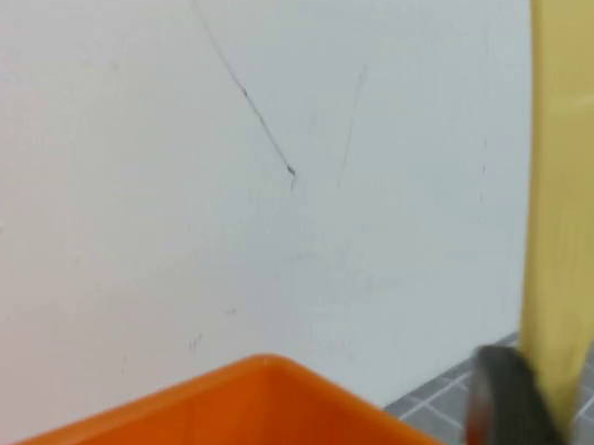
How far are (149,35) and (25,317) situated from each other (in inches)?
4.62

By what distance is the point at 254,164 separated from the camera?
32.3 cm

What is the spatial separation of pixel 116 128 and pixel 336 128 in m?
0.132

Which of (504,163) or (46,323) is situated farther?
(504,163)

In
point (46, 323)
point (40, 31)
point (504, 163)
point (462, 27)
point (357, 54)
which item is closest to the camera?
point (40, 31)

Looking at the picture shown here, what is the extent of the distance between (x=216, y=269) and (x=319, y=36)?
126 millimetres

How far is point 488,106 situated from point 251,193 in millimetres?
224

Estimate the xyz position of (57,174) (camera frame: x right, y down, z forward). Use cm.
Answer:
(-8.8, -1.8, 25.2)

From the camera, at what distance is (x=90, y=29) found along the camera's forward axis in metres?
0.247

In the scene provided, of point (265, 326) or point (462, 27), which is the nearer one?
point (265, 326)

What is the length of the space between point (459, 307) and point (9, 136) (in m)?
0.384

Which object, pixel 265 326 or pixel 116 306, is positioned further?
pixel 265 326

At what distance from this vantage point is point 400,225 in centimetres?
43.4

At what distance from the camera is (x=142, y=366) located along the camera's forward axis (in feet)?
1.003

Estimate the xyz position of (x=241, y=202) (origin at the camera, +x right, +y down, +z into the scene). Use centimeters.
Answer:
(-2.7, -1.0, 32.4)

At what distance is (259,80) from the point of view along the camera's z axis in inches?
12.26

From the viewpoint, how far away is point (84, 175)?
0.260m

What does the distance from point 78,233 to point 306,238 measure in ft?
0.449

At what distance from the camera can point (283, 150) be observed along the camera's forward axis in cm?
33.5

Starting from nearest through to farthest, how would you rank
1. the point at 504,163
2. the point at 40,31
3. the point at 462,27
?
the point at 40,31
the point at 462,27
the point at 504,163

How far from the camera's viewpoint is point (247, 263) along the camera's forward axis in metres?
0.339

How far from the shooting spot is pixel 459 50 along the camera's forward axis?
430 millimetres

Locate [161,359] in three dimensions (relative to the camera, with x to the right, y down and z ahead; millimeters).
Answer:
(-62, 63, 313)
